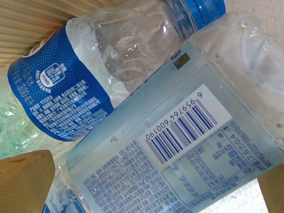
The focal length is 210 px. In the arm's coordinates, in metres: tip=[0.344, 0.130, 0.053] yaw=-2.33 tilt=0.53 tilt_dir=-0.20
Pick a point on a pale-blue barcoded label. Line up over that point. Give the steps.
Pale-blue barcoded label: pixel (197, 135)
Spot straight below the gripper: (155, 160)
Error right in the picture ≈ 0.021 m
Error up in the picture ≈ 0.017 m
Picture right, in the arm's axes = (cos(yaw), sin(yaw)) = (cos(-2.33), sin(-2.33)) = (-0.688, -0.725)
Picture up, in the arm's axes = (-sin(yaw), cos(yaw)) = (0.725, -0.688)
Move = error right * picture right + error up * picture up = 0.021 * (-0.688, -0.725) + 0.017 * (0.725, -0.688) = (-0.002, -0.027) m
Target = tip + move = (0.344, 0.130) + (-0.002, -0.027) = (0.342, 0.103) m
Length of the move = sqrt((-0.002)^2 + (-0.027)^2) = 0.027 m
Lined up already (within 0.02 m)? 0.027 >= 0.02, so no
